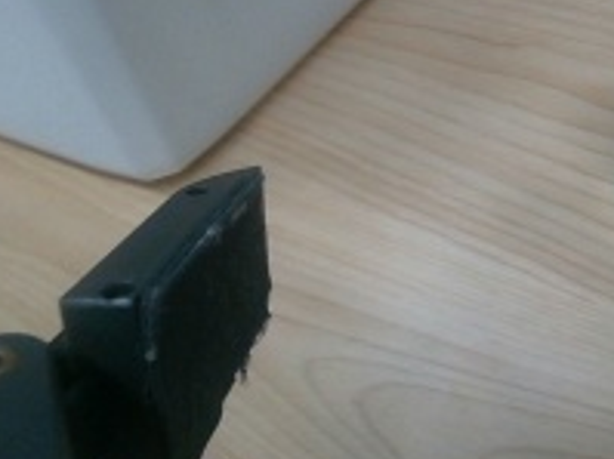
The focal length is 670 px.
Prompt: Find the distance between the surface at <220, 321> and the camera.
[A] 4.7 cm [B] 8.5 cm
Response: [B] 8.5 cm

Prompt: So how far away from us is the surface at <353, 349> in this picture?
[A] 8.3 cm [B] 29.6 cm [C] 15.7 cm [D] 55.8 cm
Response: [C] 15.7 cm

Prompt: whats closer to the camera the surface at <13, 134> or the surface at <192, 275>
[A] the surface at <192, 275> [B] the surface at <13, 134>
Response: [A] the surface at <192, 275>

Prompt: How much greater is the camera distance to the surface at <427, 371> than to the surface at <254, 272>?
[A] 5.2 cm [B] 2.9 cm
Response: [A] 5.2 cm

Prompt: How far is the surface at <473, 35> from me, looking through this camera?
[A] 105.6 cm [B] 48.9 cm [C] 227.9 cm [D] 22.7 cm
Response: [D] 22.7 cm

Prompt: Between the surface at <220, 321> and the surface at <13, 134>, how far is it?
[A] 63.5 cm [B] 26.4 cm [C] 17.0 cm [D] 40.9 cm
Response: [C] 17.0 cm

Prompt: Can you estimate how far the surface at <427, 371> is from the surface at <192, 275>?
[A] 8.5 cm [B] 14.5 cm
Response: [A] 8.5 cm

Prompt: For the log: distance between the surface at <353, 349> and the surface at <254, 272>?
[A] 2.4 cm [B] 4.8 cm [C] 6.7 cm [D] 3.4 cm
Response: [C] 6.7 cm

